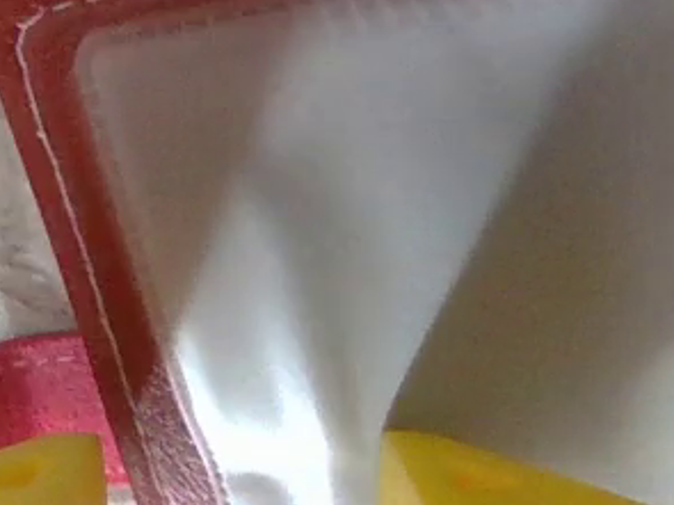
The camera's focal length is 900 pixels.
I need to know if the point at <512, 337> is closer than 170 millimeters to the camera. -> Yep
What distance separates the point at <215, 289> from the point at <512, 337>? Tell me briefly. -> As the crow flies, the point at <215, 289> to the point at <512, 337> is 29 millimeters.
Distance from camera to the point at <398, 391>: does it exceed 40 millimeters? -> Yep
